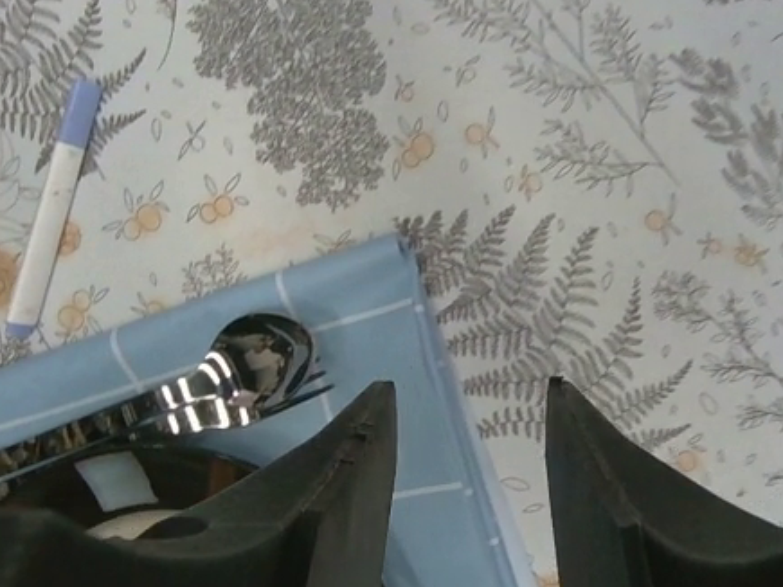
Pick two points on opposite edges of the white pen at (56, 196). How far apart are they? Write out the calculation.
Actual span ≈ 12.5 cm
Edge pixels: (17, 338), (89, 81)
Apparent span = sqrt((89 - 17)^2 + (338 - 81)^2) = 267 px
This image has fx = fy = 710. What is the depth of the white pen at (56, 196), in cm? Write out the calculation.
Depth = focal length * actual span / apparent span = 710 * 12.5 / 267 = 33.2 cm
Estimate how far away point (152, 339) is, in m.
0.316
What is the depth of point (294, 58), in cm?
32.0
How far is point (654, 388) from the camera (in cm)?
31.0
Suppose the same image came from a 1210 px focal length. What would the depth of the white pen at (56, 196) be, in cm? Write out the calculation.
Depth = focal length * actual span / apparent span = 1210 * 12.5 / 267 = 56.6 cm
